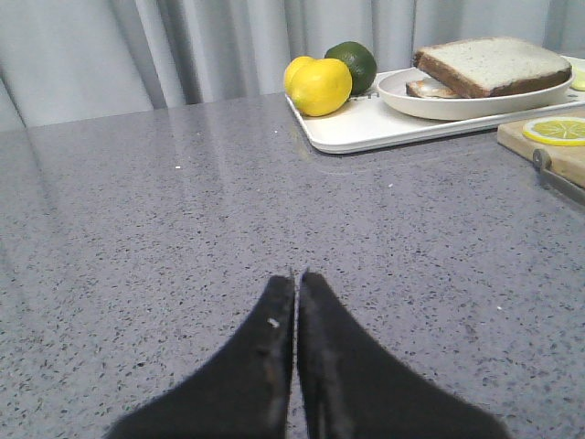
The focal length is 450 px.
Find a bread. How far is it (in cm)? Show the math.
Location: (498, 66)
Edge pixels: (427, 73), (565, 59)
Apparent span = sqrt((565 - 427)^2 + (73 - 59)^2) = 139 px
Real span ≈ 14.3 cm
Depth = focal length * real span / apparent span = 450 * 14.3 / 139 = 46.3 cm
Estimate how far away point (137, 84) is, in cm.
67.4
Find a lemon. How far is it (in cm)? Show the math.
Location: (320, 87)
Edge pixels: (289, 87), (351, 87)
Apparent span = 351 - 289 = 62 px
Real span ≈ 7.3 cm
Depth = focal length * real span / apparent span = 450 * 7.3 / 62 = 53.0 cm
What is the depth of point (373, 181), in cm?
35.3
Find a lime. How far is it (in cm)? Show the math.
Location: (350, 52)
Edge pixels: (340, 44), (370, 85)
Apparent span = sqrt((370 - 340)^2 + (85 - 44)^2) = 51 px
Real span ≈ 6.7 cm
Depth = focal length * real span / apparent span = 450 * 6.7 / 51 = 59.1 cm
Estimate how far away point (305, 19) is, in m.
0.690
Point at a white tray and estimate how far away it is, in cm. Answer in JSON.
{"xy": [364, 125], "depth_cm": 48.5}
